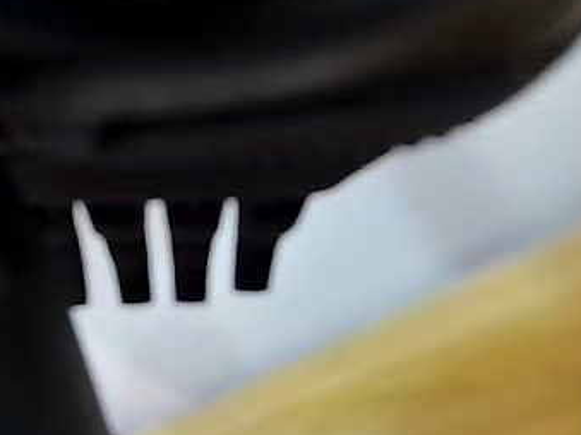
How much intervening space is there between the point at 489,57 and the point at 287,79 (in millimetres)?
20

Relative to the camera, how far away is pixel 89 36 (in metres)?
0.05

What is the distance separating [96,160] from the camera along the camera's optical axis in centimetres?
5.7

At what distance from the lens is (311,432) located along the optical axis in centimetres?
29.9

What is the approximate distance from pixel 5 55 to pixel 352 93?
0.03 meters

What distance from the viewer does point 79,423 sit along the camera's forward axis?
0.202 feet

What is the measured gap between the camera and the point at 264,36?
51mm

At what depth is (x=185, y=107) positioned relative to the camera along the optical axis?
0.175 feet

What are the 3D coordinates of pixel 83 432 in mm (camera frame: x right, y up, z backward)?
(-27, -28, -62)

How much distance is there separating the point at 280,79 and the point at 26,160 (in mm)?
29

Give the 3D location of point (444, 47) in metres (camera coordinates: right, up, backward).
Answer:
(0.014, 0.015, -0.056)

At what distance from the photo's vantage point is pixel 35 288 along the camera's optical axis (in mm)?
57

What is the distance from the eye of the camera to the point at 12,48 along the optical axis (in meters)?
0.05

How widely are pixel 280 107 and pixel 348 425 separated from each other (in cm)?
26.9

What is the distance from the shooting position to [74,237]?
0.10 meters

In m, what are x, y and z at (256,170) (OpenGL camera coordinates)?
(-0.004, 0.006, -0.064)
